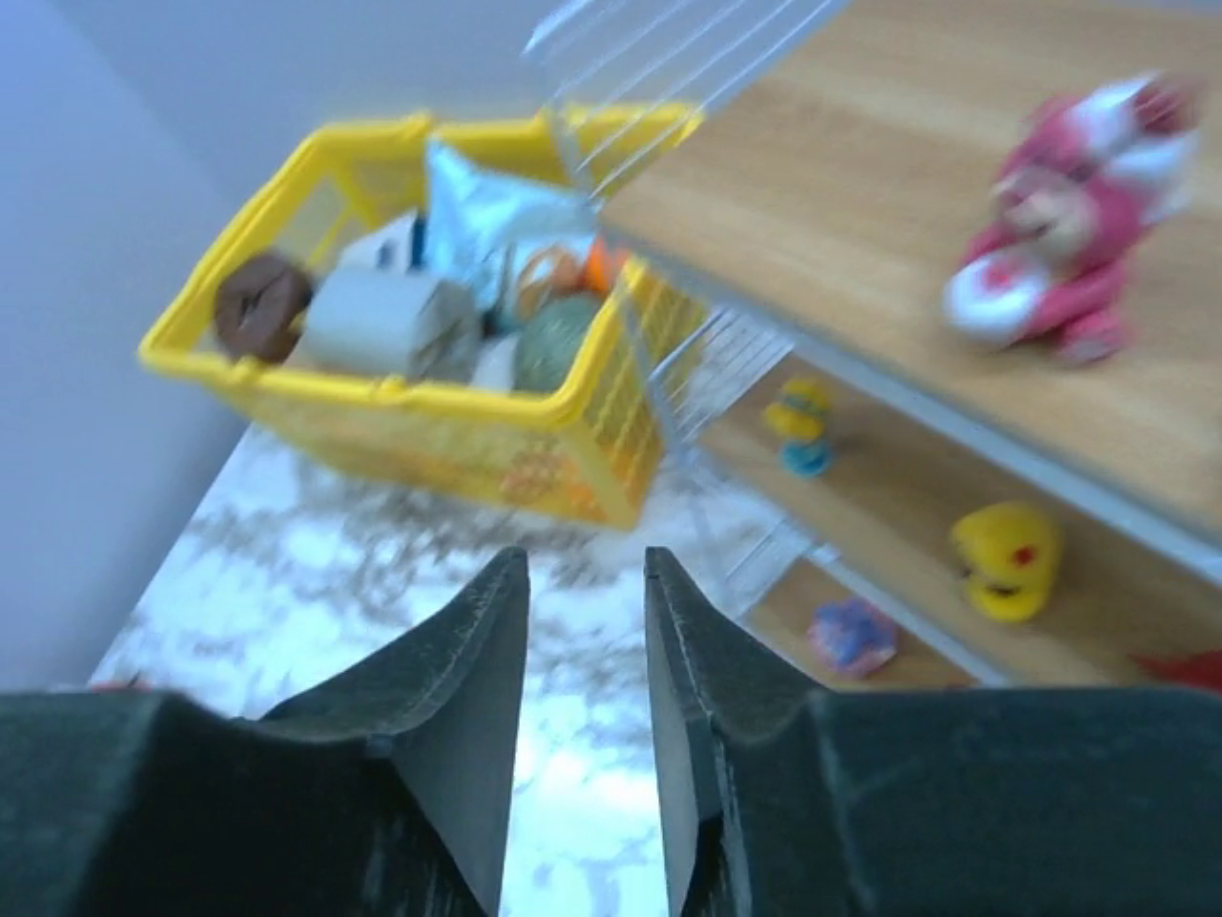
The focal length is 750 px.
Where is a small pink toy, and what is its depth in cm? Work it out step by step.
Position in the image: (1093, 180)
Opposite edges: (1002, 174), (1144, 234)
Size in the image = sqrt((1144 - 1002)^2 + (234 - 174)^2) = 154 px
Physical size ≈ 3.4 cm
Distance = focal length * physical size / size in the image = 750 * 3.4 / 154 = 16.6 cm
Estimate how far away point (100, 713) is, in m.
0.035
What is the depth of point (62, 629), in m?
0.791
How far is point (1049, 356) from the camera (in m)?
0.195
